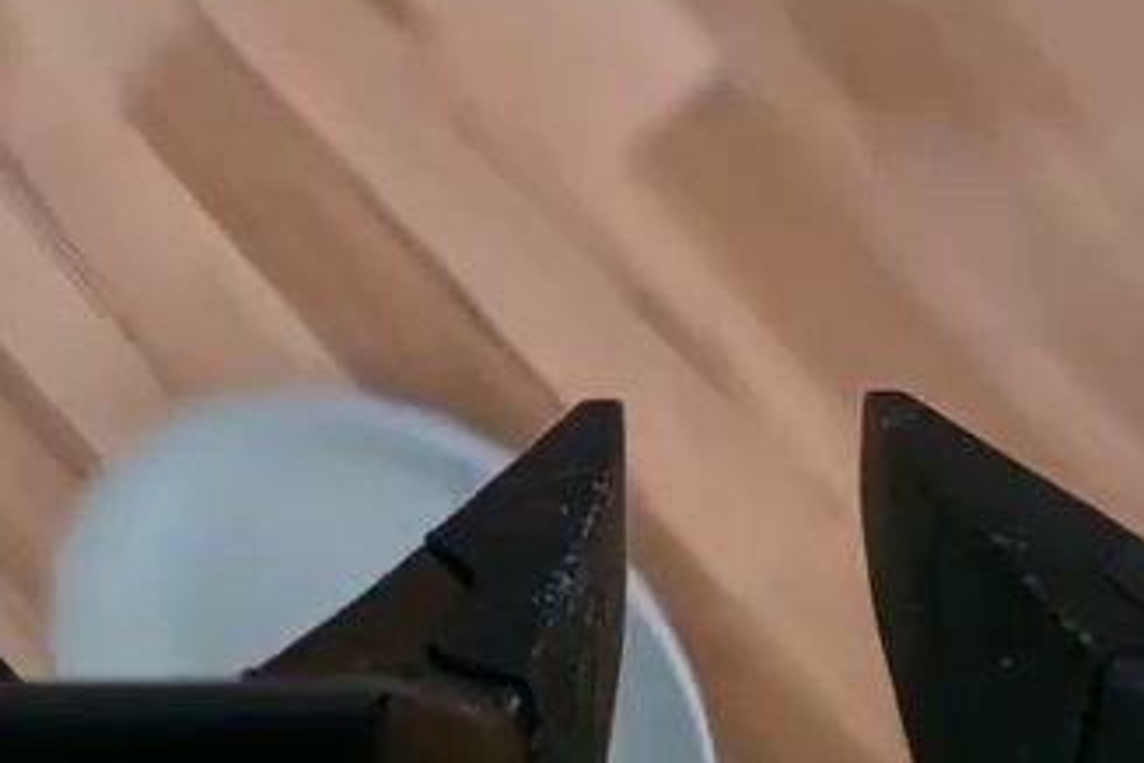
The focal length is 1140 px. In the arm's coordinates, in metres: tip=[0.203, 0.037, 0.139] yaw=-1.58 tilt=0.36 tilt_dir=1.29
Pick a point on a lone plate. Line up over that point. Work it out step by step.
Lone plate: at (253, 565)
Going straight down, the gripper lands at: (919, 169)
Gap right in the picture ≈ -0.176 m
Gap up in the picture ≈ -0.125 m
Picture right, in the arm's axes = (cos(yaw), sin(yaw)) = (cos(-1.58), sin(-1.58)) = (-0.009, -1.000)
Picture up, in the arm's axes = (-sin(yaw), cos(yaw)) = (1.000, -0.009)
Move = gap right · picture right + gap up · picture up = -0.176 · (-0.009, -1.000) + (-0.125) · (1.000, -0.009) = (-0.123, 0.177) m
Goal = tip + move = (0.203, 0.037) + (-0.123, 0.177) = (0.080, 0.214) m
Length of the move = √((-0.123)² + 0.177²) = 0.216 m
Already lined up (within 0.02 m)? 0.216 ≥ 0.02, so no
